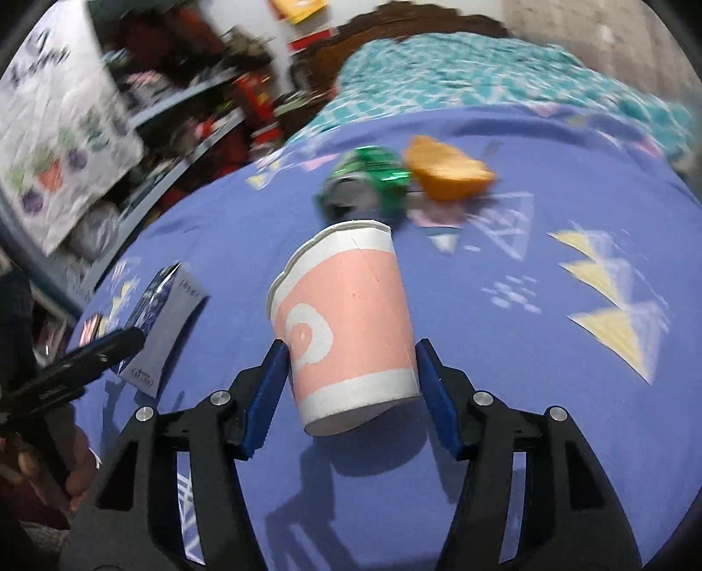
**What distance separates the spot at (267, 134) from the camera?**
Maybe 174 cm.

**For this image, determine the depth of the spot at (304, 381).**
Maybe 10 cm.

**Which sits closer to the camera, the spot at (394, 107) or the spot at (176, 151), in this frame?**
The spot at (394, 107) is in front.

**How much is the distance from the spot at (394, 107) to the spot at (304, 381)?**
My estimate is 81 cm.

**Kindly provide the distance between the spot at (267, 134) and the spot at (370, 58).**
Best guess: 93 cm.

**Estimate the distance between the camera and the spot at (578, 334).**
Close to 12 cm.

